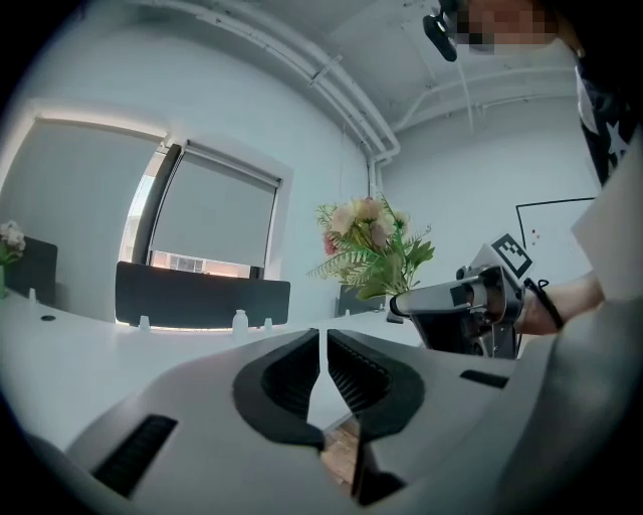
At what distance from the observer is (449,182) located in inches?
52.56

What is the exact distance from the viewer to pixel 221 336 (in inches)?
20.30

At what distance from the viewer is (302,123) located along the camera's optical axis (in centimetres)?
105.3

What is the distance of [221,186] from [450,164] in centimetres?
233.5

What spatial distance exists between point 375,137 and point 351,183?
755 mm

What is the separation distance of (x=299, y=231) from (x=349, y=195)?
0.76m

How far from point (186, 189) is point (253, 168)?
0.46 metres

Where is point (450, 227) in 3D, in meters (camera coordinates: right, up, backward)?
(1.372, 0.319, -1.314)

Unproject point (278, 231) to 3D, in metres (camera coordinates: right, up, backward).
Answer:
(-0.276, 0.168, -0.953)

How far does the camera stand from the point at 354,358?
0.07 m

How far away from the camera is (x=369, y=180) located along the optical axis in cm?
178.2

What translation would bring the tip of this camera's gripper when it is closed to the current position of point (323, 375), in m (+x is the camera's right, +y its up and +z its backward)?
(-0.004, -0.282, -0.258)

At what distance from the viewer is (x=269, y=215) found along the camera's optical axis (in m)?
1.04

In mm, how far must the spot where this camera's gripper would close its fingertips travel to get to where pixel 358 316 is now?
1161

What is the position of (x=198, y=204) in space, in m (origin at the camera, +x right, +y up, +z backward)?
(-0.710, 0.307, -0.710)

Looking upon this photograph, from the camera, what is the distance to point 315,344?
9.7 centimetres

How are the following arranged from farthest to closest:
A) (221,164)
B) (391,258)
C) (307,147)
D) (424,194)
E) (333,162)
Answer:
(424,194) → (333,162) → (307,147) → (221,164) → (391,258)

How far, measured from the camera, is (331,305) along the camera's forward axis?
3.821ft

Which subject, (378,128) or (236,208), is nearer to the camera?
(236,208)

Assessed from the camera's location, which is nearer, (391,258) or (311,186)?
(391,258)

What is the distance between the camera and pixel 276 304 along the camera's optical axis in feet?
2.45

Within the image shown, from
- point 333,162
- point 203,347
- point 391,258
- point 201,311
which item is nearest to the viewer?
point 391,258

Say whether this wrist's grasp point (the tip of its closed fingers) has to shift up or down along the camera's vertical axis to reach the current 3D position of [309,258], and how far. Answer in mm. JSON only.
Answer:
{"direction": "up", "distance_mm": 52}

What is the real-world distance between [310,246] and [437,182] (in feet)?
5.59

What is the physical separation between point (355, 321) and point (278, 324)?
530mm

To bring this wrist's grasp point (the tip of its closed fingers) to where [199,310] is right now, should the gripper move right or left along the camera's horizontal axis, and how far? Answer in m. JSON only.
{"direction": "left", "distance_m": 0.502}

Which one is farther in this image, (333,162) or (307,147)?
(333,162)
